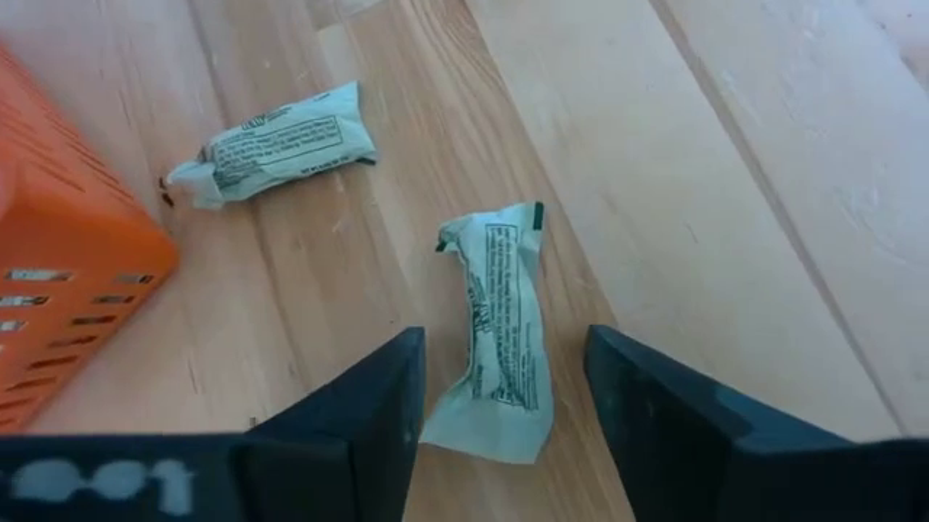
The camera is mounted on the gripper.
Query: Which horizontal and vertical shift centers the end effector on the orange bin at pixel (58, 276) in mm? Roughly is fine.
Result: 94 millimeters to the left, 21 millimeters up.
